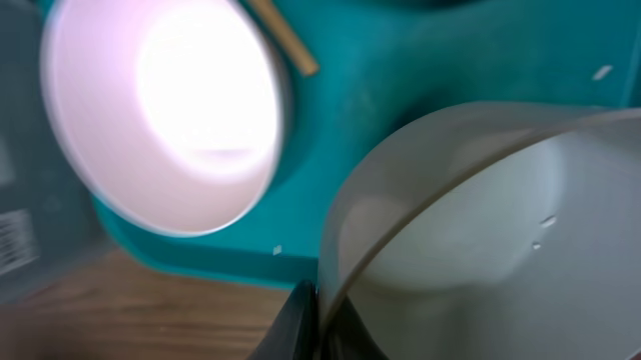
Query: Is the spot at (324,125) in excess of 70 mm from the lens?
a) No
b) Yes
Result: b
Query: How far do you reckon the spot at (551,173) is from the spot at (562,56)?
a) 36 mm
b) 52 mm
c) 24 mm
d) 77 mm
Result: b
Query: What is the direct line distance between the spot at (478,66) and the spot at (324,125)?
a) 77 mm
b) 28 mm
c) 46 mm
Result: a
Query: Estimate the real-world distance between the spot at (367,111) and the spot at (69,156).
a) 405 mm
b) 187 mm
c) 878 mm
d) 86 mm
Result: b
